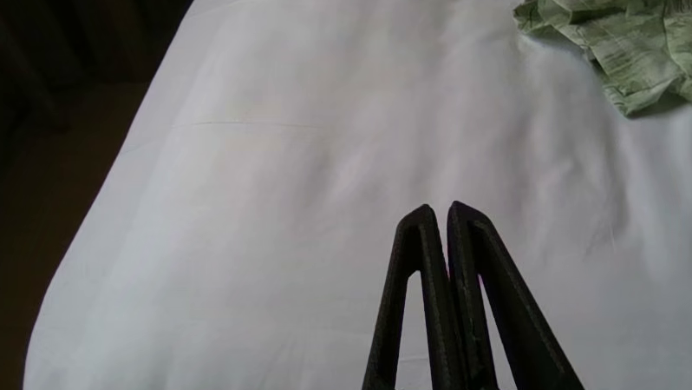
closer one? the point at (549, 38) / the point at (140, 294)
the point at (140, 294)
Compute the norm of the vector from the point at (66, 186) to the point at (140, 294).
approx. 1.013 metres
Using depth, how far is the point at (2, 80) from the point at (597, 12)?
approx. 1.068 metres
